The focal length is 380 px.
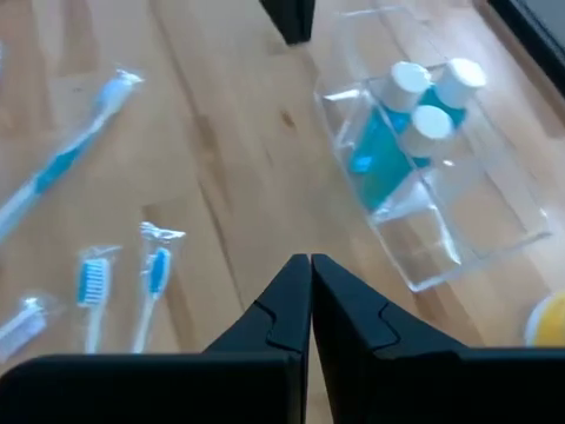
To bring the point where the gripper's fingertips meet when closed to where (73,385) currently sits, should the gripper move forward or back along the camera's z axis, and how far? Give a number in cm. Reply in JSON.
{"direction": "back", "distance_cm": 7.5}

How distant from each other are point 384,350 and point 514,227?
30.0 centimetres

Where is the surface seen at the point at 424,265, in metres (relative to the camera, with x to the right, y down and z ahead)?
(0.104, 0.039, 0.281)

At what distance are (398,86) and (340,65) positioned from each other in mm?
143

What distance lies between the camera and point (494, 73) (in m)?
0.375

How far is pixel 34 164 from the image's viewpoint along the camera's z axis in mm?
266

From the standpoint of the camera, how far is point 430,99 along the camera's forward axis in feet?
0.781

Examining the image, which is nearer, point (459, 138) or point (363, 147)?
point (363, 147)

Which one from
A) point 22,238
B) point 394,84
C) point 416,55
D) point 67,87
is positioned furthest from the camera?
point 416,55

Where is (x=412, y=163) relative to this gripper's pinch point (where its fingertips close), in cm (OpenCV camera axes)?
(6.8, -4.7, 11.9)

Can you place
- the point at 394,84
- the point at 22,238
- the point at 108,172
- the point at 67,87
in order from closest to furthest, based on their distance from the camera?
the point at 394,84
the point at 22,238
the point at 108,172
the point at 67,87

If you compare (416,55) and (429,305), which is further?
(416,55)

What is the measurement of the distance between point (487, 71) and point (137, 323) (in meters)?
0.385

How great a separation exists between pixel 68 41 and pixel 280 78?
7.08 inches

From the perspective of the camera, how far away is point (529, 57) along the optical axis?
1.288 ft

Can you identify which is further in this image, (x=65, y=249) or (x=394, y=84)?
(x=65, y=249)

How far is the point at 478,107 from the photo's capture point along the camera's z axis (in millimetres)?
351

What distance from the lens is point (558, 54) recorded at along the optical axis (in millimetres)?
377

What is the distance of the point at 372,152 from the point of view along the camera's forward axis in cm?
25.1

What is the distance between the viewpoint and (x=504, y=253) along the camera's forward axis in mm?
295

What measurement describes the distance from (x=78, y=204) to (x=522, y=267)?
329 mm

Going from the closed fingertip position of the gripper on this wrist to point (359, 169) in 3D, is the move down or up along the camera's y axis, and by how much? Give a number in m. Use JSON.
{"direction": "up", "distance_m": 0.049}

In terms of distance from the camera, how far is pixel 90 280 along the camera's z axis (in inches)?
9.06

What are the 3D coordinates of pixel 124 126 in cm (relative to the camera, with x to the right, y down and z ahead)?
(-12.1, -6.5, 29.0)

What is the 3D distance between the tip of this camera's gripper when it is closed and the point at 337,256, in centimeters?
16.8

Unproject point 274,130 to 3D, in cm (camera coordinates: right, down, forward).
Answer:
(-0.6, -6.6, 31.0)

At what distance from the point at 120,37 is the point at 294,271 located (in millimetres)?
320
